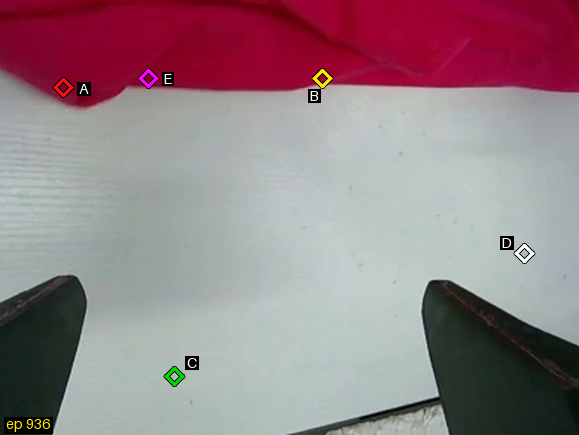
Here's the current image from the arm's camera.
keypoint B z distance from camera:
29.7 cm.
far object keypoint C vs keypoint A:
Keypoint C.
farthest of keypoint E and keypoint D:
Keypoint D.
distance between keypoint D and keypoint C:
28.3 cm.
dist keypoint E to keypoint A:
3.7 cm.
